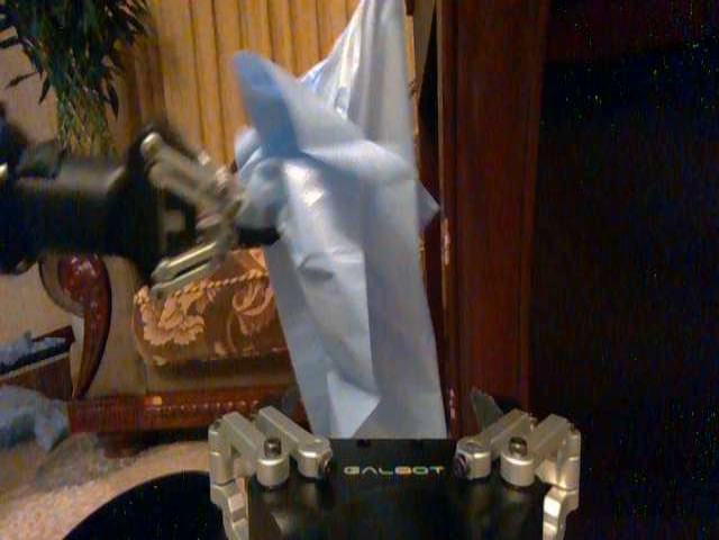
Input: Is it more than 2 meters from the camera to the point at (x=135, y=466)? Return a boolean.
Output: False
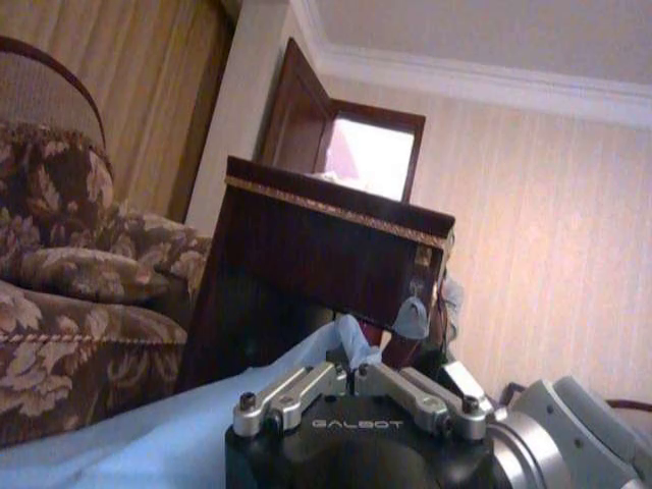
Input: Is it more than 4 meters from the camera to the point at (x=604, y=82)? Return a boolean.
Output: False
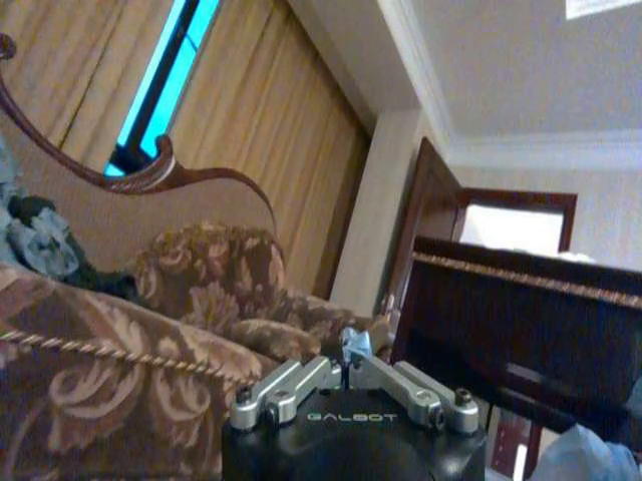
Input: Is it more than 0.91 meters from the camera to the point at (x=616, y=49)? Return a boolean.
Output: True
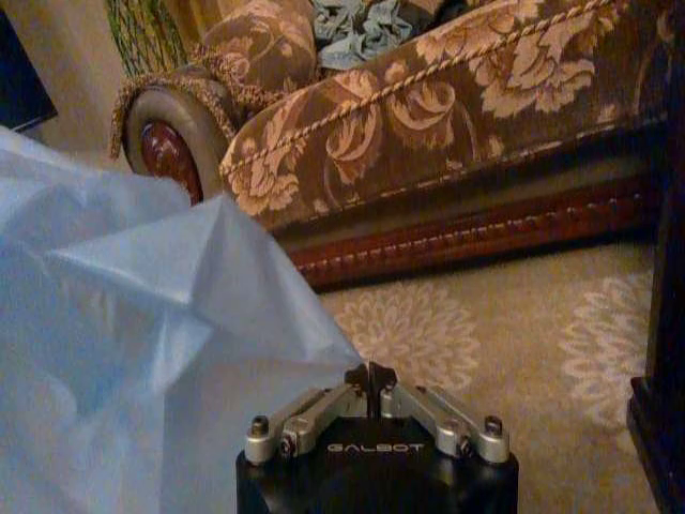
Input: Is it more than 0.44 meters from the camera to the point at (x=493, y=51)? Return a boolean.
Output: True
